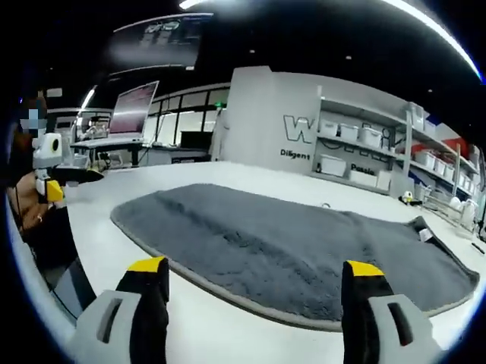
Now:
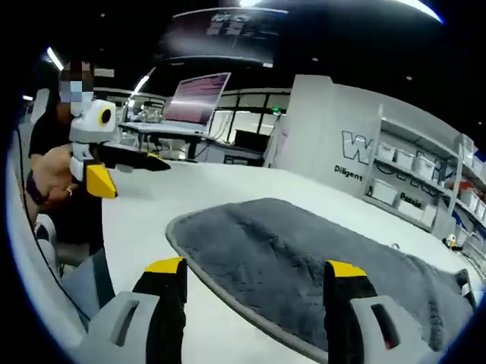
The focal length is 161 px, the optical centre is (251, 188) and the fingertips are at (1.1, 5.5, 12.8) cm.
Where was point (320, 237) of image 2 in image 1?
[236, 206]
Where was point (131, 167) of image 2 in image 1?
[77, 182]
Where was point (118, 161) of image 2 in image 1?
[67, 179]
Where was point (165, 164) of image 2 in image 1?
[99, 175]
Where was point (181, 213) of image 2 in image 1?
[119, 204]
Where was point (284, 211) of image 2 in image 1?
[206, 191]
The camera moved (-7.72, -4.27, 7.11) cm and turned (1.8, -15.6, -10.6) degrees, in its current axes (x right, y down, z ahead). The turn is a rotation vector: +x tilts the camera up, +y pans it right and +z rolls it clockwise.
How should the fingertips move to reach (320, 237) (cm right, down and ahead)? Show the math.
In image 1: (236, 206)
Lens distortion: too large to triangulate
Estimated depth ≈ 25.8 cm
Right of the camera ≈ 12.0 cm
Down from the camera ≈ 8.7 cm
Offset = (right, down, depth) - fingertips = (12.0, 8.7, 25.8) - (1.1, 5.5, 12.8) = (10.9, 3.2, 13.0) cm
Between the fingers? no
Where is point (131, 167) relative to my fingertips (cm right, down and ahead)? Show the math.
In image 1: (77, 182)
Lens distortion: too large to triangulate
Estimated depth ≈ 21.5 cm
Right of the camera ≈ -20.3 cm
Down from the camera ≈ -3.5 cm
Offset = (right, down, depth) - fingertips = (-20.3, -3.5, 21.5) - (1.1, 5.5, 12.8) = (-21.4, -9.0, 8.7) cm
Between the fingers? no
